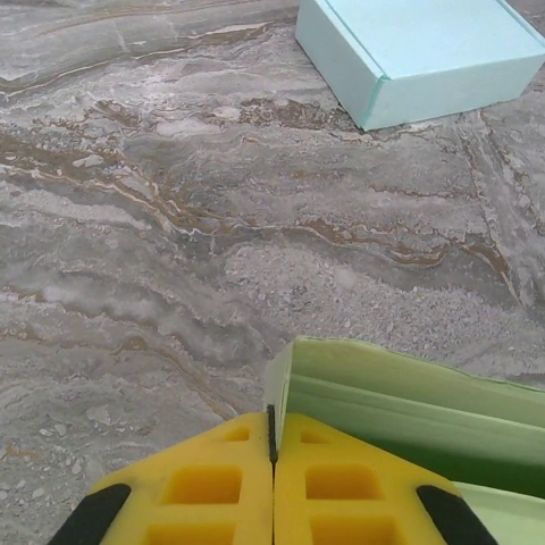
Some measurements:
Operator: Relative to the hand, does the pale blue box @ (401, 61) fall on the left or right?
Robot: Right
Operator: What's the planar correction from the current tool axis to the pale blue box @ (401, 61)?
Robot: 3.2in to the right, 2.8in up
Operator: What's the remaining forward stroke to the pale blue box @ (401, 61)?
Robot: About 9.4in
